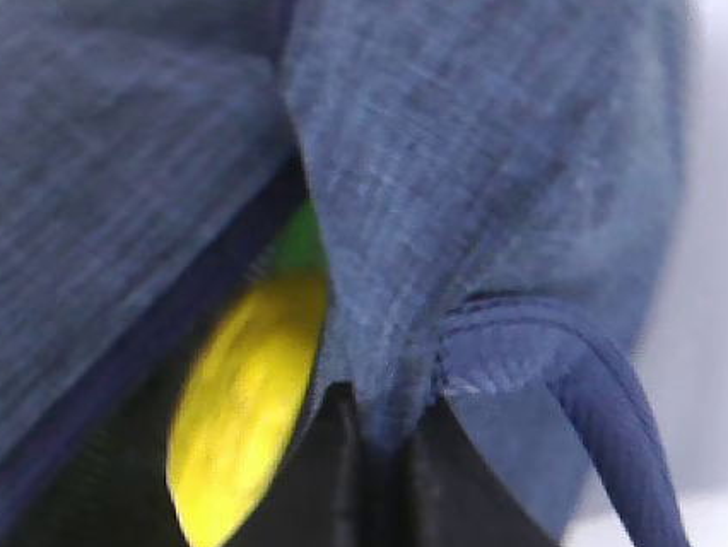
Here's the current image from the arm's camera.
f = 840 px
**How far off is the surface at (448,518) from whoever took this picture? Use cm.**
Around 8 cm.

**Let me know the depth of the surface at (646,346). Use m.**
Around 0.27 m.

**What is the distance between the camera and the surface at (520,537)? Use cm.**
Around 8 cm.

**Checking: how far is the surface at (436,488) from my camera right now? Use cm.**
Around 9 cm.

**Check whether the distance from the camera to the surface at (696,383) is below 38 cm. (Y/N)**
Y.

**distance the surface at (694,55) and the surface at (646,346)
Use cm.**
Around 9 cm.

